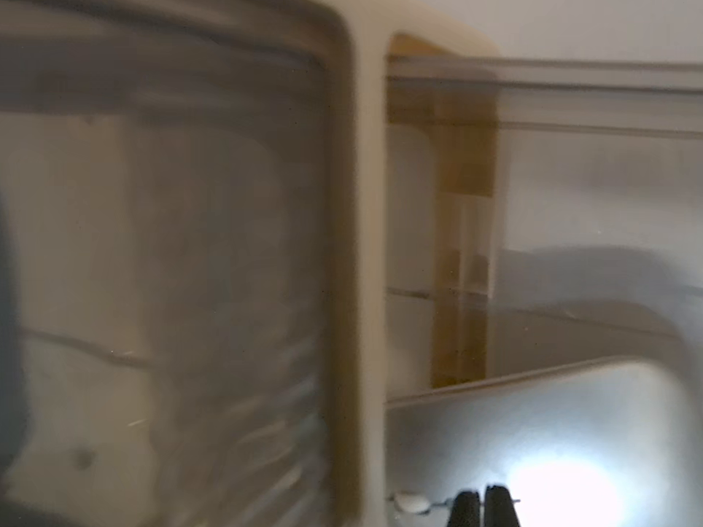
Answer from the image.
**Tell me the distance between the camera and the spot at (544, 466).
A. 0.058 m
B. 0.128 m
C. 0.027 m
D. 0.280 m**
B

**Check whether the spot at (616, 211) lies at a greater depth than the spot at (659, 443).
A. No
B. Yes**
B

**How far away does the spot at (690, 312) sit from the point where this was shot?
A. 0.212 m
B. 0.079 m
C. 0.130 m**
C

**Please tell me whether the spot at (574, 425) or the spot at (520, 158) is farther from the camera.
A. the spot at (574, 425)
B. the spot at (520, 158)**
B

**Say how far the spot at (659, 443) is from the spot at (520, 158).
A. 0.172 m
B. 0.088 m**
B

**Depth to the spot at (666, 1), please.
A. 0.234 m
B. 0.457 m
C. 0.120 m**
C

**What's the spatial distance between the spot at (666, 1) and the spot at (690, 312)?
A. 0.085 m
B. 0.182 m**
A

